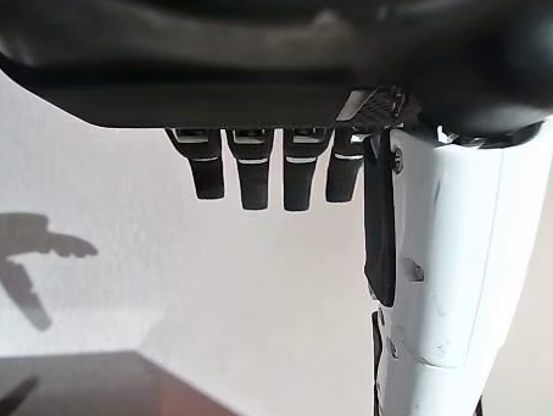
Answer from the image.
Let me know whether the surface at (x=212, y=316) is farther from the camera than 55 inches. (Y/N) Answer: N
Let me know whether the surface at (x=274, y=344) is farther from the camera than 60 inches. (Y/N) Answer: N
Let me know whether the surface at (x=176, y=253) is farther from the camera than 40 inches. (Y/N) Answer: N
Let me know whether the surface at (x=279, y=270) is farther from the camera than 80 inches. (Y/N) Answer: N
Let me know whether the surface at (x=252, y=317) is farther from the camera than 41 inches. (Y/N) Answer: N
